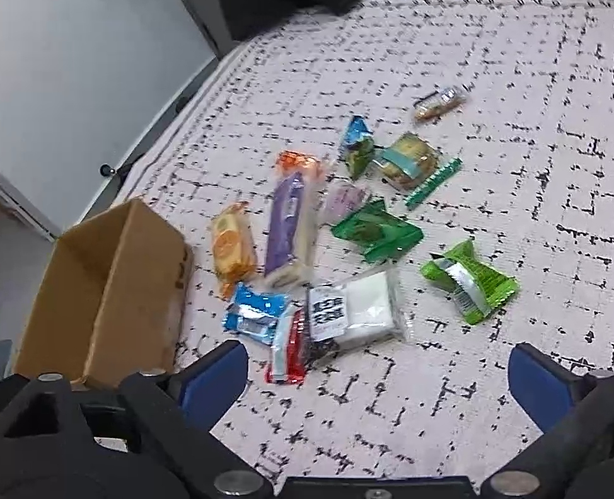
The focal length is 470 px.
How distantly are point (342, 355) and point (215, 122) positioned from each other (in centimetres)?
42.5

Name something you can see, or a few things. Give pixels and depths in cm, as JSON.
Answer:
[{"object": "light green packet", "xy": [469, 281], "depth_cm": 30.2}]

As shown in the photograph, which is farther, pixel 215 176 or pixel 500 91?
pixel 215 176

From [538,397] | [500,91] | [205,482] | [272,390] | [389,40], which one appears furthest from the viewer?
[389,40]

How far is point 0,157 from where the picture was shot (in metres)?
1.235

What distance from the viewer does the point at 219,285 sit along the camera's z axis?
46.5 cm

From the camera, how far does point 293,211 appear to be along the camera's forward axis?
425 millimetres

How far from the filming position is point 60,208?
4.722 ft

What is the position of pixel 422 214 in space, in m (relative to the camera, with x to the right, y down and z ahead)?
(0.096, -0.029, 0.384)

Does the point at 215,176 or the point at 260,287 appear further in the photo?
the point at 215,176

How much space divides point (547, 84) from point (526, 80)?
2.4 cm

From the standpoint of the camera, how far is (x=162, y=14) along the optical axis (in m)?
1.541

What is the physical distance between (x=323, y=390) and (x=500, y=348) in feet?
0.433

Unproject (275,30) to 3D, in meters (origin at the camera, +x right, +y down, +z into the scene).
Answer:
(-0.061, -0.357, 0.714)

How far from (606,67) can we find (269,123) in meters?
0.399

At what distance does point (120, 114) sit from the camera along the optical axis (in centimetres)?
153.2

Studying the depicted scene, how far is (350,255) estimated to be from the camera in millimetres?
405

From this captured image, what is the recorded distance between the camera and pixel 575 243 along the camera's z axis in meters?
0.306
